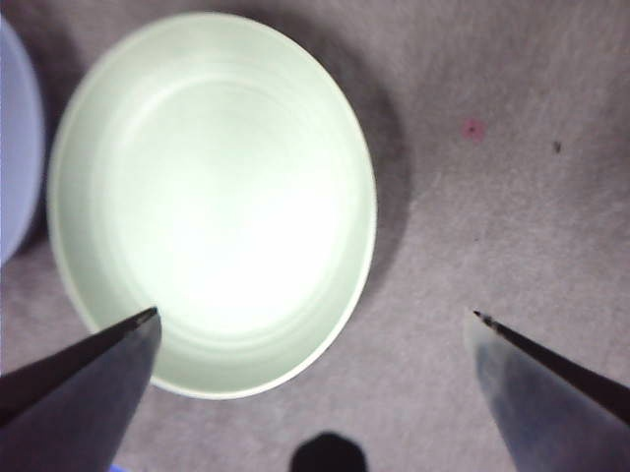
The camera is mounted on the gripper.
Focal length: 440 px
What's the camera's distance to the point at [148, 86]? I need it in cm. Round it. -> It's roughly 27 centimetres from the lens.
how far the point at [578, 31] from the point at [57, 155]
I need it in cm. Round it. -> About 29 centimetres apart.
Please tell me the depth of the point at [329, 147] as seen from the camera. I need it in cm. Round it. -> It's roughly 23 centimetres from the lens.
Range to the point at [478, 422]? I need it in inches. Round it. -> Around 9 inches.
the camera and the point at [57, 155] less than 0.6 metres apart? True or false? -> True
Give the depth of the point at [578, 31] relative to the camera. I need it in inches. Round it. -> It's about 7 inches away.
